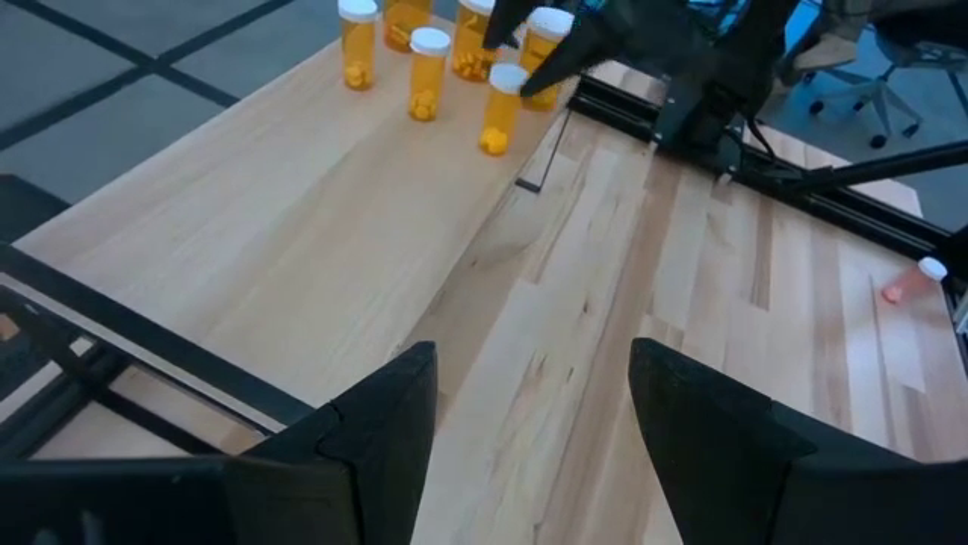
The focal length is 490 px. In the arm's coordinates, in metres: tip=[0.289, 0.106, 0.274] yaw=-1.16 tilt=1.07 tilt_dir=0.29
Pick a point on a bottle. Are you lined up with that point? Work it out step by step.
Bottle: pixel (508, 76)
Going straight down, the gripper lands: below the picture
Offset right in the picture ≈ 0.016 m
Offset up in the picture ≈ 0.254 m
Picture right, in the arm's axes = (cos(yaw), sin(yaw)) = (cos(-1.16), sin(-1.16)) = (0.399, -0.917)
Picture up, in the arm's axes = (-sin(yaw), cos(yaw)) = (0.917, 0.399)
Move = offset right × picture right + offset up × picture up = 0.016 × (0.399, -0.917) + 0.254 × (0.917, 0.399) = (0.239, 0.087) m
Goal = tip + move = (0.289, 0.106) + (0.239, 0.087) = (0.528, 0.193) m
Distance to move = √(0.239² + 0.087²) = 0.254 m
Lined up (within 0.02 m)? 0.254 ≥ 0.02, so no
